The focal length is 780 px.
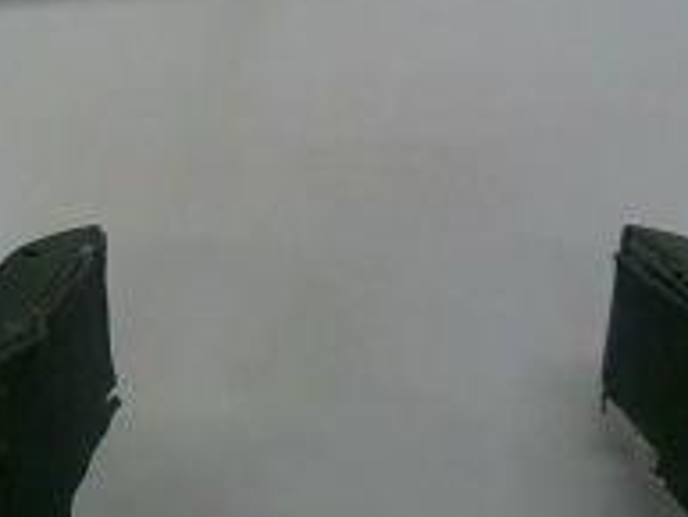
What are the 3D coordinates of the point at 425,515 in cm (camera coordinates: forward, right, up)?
(11.6, 1.2, -3.7)

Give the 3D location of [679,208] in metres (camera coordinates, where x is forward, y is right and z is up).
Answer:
(0.140, 0.058, 0.009)

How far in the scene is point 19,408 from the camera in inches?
2.82

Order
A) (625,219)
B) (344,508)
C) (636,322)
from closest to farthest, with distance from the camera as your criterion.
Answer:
(636,322) → (344,508) → (625,219)

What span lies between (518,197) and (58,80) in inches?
4.23

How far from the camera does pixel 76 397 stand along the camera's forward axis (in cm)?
8.6

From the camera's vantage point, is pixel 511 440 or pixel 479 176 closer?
pixel 511 440

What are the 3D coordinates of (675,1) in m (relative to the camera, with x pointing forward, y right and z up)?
(0.167, 0.070, 0.054)

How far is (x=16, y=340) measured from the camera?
2.86 inches

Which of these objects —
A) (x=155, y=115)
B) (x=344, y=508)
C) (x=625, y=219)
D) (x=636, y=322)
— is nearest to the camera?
(x=636, y=322)

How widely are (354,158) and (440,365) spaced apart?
0.047 m

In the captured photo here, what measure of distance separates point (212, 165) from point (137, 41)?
0.046m

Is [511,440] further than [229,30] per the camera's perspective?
No

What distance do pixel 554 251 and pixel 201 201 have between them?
67 millimetres

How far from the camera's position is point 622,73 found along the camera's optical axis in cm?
15.8

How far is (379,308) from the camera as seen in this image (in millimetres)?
135

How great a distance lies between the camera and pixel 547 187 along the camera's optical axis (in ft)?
0.476

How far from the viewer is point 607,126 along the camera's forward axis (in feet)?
0.495

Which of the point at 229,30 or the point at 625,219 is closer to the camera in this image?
the point at 625,219

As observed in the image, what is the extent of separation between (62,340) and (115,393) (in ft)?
0.171

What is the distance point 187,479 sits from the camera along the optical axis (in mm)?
122

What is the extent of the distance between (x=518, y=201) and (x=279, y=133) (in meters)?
0.050

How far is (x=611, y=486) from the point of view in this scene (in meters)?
0.116
